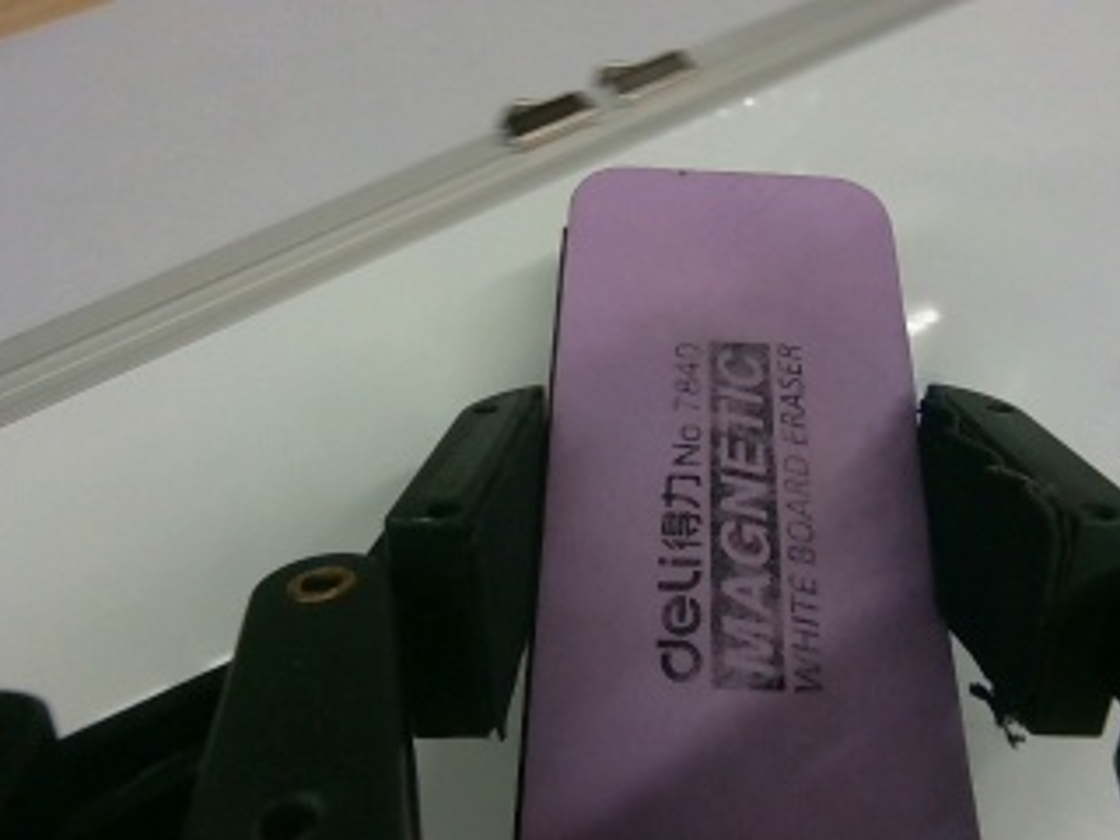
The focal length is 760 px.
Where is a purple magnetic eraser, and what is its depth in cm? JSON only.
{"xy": [747, 712], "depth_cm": 7.8}
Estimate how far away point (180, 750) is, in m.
0.062
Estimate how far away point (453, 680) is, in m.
0.072
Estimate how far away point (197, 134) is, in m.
0.180
